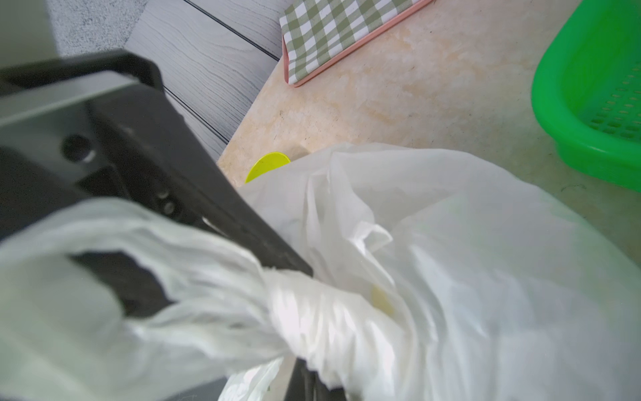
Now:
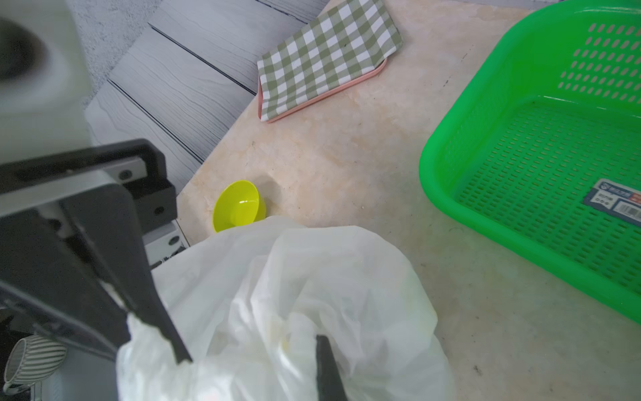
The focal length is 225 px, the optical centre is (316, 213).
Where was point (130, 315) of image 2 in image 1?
moved
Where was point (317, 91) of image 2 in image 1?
[355, 37]
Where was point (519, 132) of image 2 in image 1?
out of view
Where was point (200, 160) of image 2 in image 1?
[225, 141]
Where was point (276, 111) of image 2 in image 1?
[306, 70]
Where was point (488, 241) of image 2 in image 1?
[635, 200]
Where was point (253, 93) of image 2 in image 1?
[277, 58]
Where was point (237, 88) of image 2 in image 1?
[259, 54]
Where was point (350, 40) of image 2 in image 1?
out of view
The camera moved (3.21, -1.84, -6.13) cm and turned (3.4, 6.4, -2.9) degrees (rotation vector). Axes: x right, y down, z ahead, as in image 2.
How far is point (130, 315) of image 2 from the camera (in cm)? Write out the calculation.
Same point in image 1: it moved, so can't triangulate
Depth ≈ 8.1 cm
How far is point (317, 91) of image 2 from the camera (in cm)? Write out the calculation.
Same point in image 1: (355, 37)
Lens distortion: small, but non-square pixels can throw off triangulation
Depth ≈ 46.7 cm
